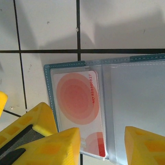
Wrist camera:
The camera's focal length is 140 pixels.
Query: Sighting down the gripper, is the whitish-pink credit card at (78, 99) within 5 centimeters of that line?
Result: yes
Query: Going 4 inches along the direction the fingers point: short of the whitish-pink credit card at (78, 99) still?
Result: no
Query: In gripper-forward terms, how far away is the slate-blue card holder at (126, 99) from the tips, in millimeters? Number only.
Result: 33
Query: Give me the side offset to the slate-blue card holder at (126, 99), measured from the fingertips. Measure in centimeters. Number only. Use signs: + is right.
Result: 2.2
